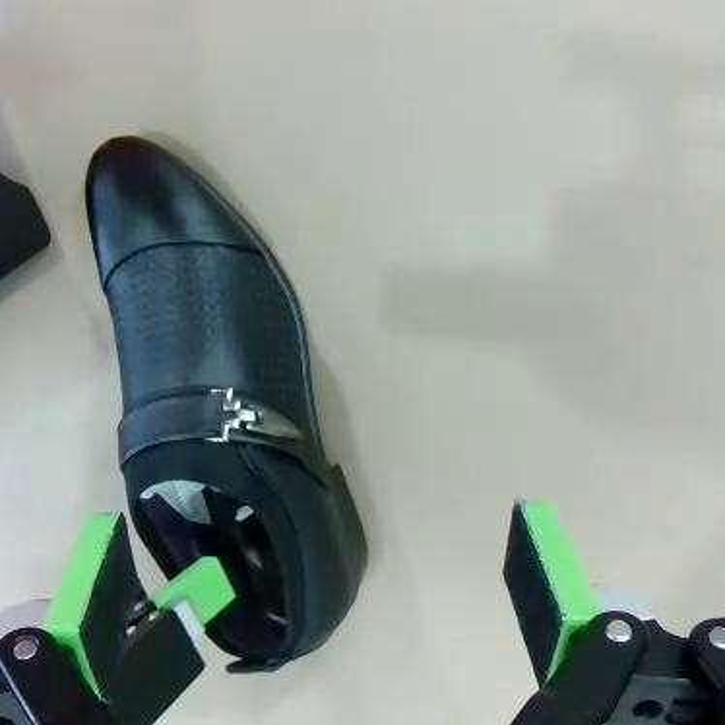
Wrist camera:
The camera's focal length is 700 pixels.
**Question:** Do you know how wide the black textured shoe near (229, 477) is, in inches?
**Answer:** 3.6 in, roughly.

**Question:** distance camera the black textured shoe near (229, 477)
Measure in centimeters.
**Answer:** The depth is 29.1 cm.

